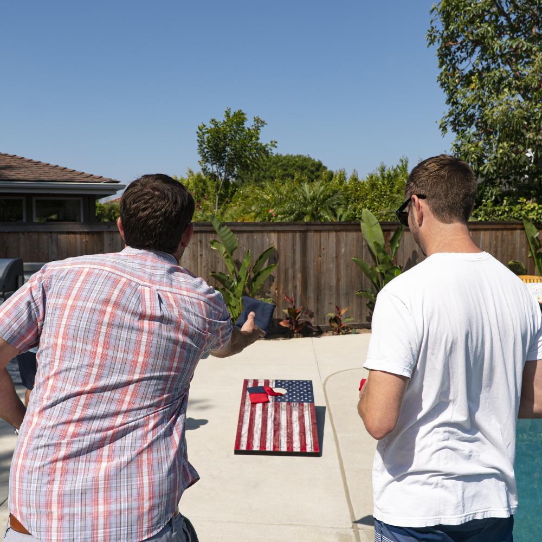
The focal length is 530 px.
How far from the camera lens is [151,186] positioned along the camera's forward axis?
4.99 ft

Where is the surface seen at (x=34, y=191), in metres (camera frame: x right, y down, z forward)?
(-6.53, -2.19, 14.53)

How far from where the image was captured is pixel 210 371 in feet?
22.1

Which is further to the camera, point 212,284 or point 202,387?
point 212,284

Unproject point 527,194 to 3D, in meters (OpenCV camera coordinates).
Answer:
(5.50, -1.64, 11.28)

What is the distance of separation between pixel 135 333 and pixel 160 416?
0.23m

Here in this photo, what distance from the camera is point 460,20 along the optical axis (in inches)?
453

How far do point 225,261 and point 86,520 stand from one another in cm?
746

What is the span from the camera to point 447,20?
11.8 meters

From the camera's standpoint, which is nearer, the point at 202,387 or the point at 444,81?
the point at 202,387

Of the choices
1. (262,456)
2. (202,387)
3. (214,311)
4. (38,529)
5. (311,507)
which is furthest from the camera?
(202,387)

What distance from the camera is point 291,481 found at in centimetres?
379

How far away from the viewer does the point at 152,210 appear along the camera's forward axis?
1513mm

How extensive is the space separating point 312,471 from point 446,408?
108 inches

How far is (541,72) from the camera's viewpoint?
34.9 ft

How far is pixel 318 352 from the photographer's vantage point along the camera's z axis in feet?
25.6

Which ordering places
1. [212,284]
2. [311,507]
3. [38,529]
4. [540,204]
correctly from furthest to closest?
1. [540,204]
2. [212,284]
3. [311,507]
4. [38,529]

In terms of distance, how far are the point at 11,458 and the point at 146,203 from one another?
347cm

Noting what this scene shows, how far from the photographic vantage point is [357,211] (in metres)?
19.5

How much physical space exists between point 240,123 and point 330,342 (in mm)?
24914

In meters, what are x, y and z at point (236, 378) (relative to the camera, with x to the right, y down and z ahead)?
(-0.43, 1.31, 6.45)

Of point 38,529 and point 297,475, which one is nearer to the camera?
point 38,529

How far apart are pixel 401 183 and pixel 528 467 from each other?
1668 centimetres
